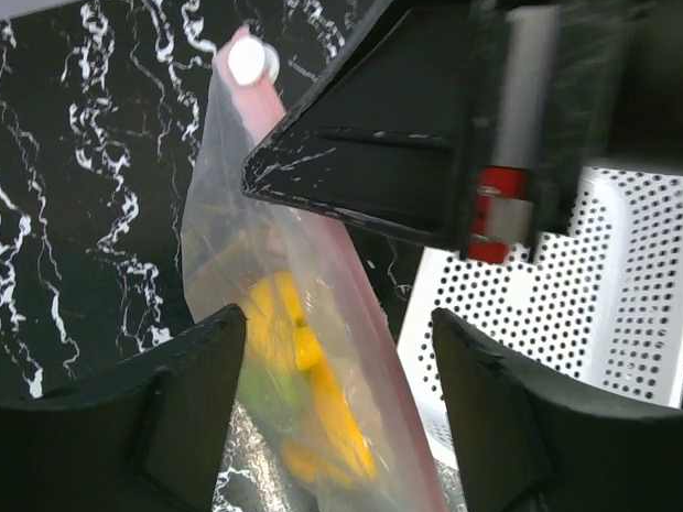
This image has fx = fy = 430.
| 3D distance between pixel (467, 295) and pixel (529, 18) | 15.4 in |
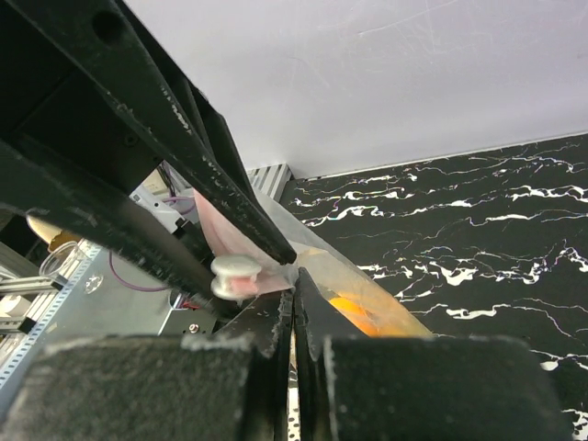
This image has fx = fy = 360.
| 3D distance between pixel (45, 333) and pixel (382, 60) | 32.3 in |
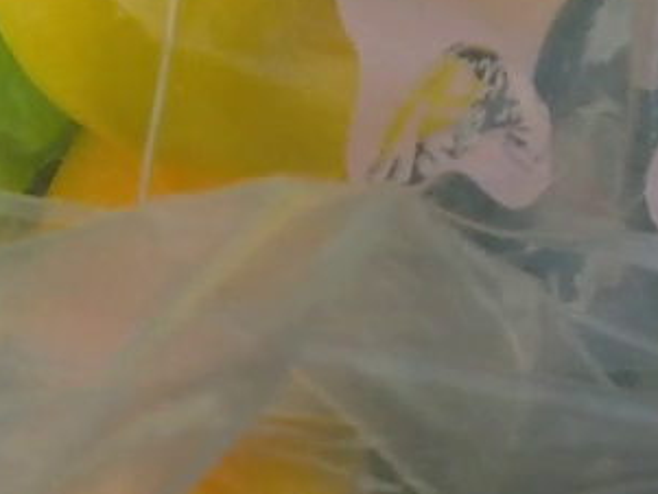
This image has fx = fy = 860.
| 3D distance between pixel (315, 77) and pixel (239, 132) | 0.5 in |
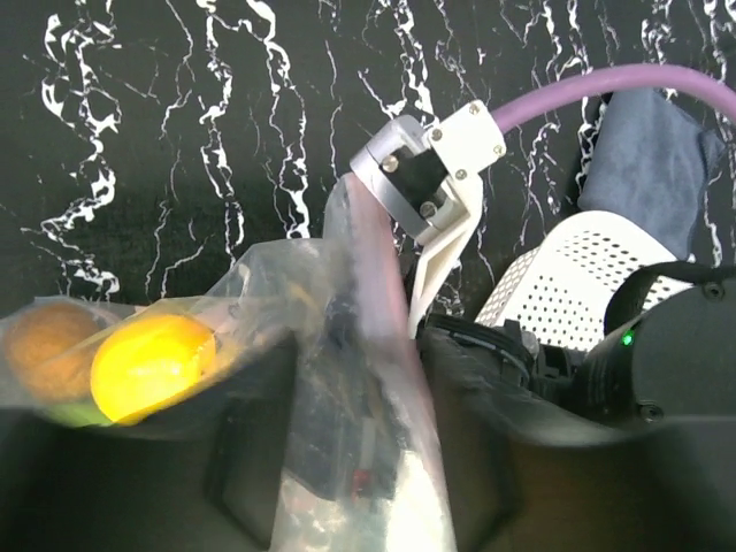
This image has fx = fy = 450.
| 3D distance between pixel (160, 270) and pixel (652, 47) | 23.5 in |
